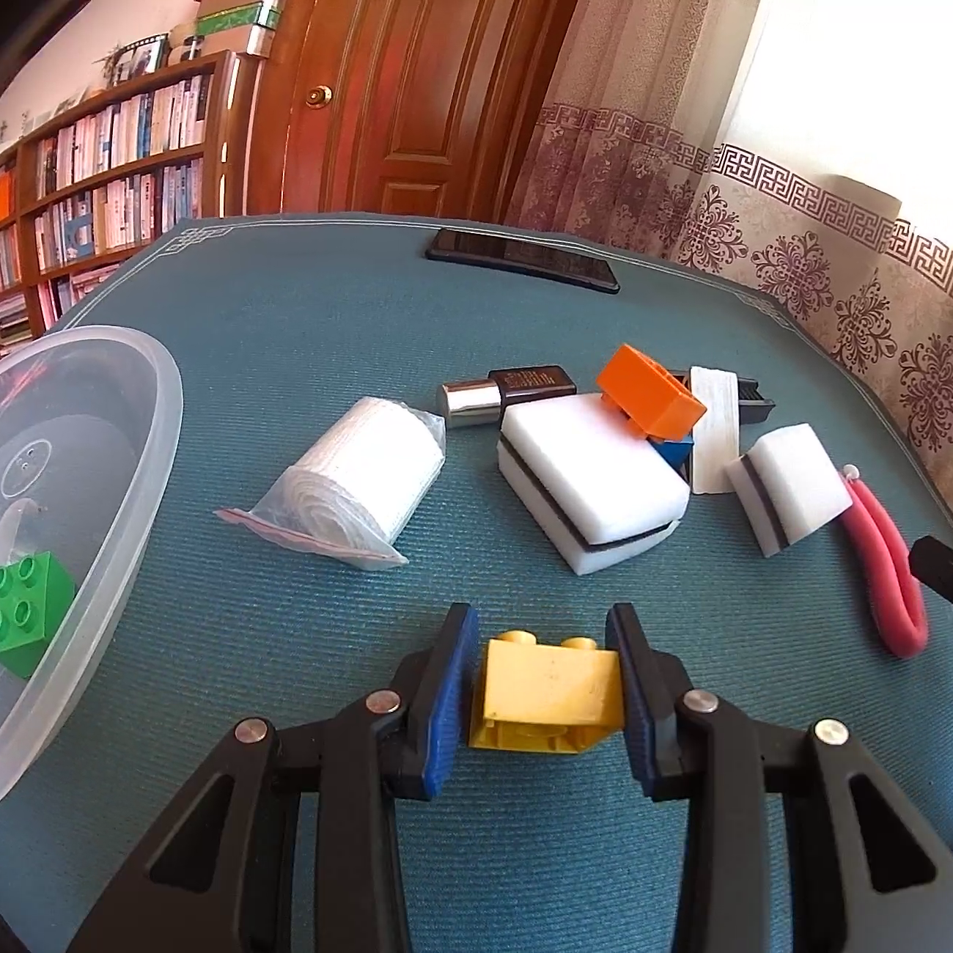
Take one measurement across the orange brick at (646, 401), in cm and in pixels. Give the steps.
Real size ≈ 2.3 cm
Edges: (630, 424), (669, 372)
Apparent size = √((669 − 630)² + (424 − 372)²) = 65 px
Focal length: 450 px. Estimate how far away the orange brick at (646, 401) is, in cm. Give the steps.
Depth = focal length × real size / apparent size = 450 × 2.3 / 65 = 15.9 cm
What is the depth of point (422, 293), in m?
0.265
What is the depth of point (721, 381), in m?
0.191
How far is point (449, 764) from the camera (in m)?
0.074
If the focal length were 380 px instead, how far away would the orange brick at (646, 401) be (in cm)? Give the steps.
Depth = focal length × real size / apparent size = 380 × 2.3 / 65 = 13.4 cm
